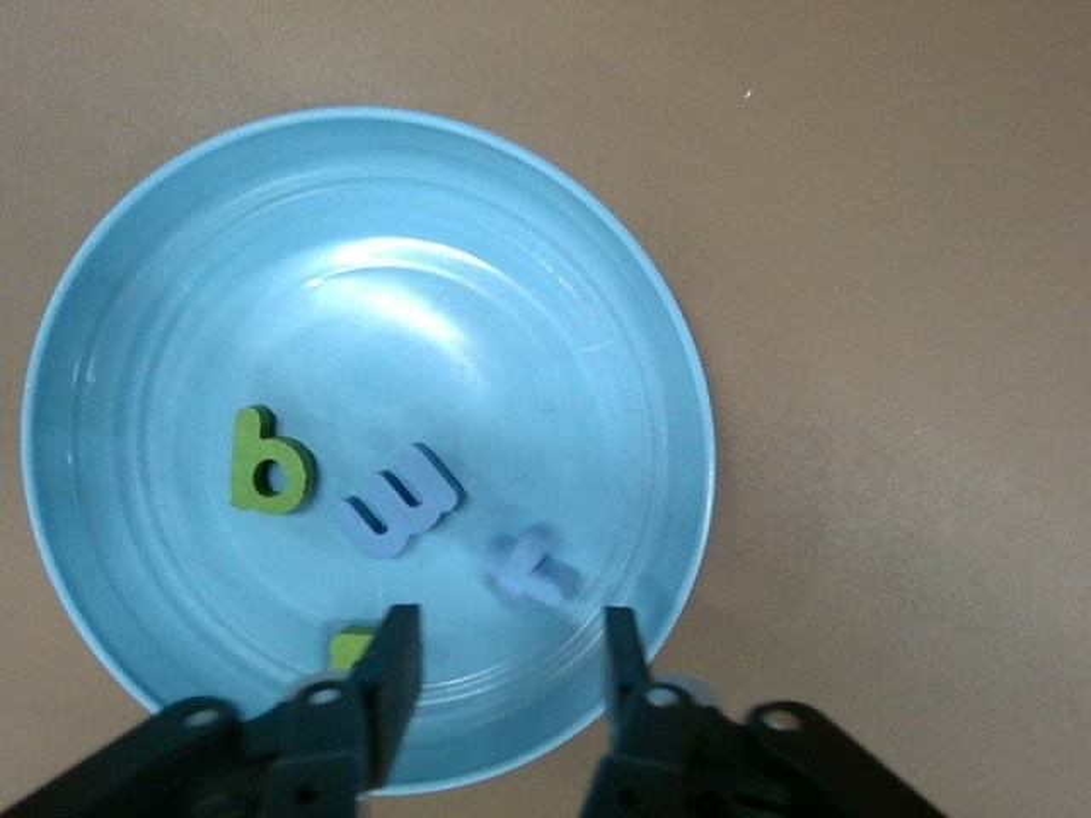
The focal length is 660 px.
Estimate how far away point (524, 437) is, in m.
0.207
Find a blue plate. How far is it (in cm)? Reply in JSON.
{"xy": [427, 290], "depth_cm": 20.3}
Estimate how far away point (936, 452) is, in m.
0.211
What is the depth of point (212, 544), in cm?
21.1
